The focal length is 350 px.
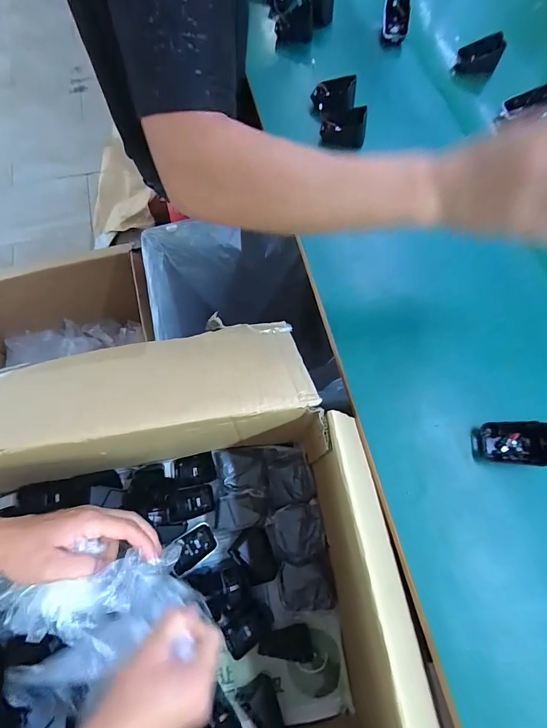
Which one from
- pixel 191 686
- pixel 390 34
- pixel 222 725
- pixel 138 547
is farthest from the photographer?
pixel 390 34

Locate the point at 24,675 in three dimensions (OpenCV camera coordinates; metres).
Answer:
(-0.214, 0.269, 0.305)

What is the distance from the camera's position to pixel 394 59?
2.127 feet

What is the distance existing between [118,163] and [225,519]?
136.5cm

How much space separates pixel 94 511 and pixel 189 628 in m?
0.143

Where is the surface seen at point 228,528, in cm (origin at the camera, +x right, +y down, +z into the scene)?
(-6.4, 23.2, 49.8)

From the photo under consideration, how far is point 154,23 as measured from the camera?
30.2cm

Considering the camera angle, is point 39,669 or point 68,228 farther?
point 68,228

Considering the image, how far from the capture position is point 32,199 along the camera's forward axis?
1479mm

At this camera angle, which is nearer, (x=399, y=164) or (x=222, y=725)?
(x=399, y=164)

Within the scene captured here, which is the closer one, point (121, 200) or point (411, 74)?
point (411, 74)

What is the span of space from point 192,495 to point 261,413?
0.921 feet

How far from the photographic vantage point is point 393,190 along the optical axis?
32.8cm

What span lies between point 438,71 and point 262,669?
97.5cm

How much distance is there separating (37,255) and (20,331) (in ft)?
1.684

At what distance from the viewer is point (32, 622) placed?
322 mm

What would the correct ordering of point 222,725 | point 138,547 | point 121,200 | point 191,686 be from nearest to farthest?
1. point 191,686
2. point 138,547
3. point 222,725
4. point 121,200

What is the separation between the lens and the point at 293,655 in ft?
1.561

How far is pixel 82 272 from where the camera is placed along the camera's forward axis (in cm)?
87.9

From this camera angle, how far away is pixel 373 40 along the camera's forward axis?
62.9 centimetres

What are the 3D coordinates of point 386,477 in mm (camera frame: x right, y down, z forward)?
(199, 201, 623)

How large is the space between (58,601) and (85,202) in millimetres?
1539

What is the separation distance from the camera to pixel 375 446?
62.5 centimetres
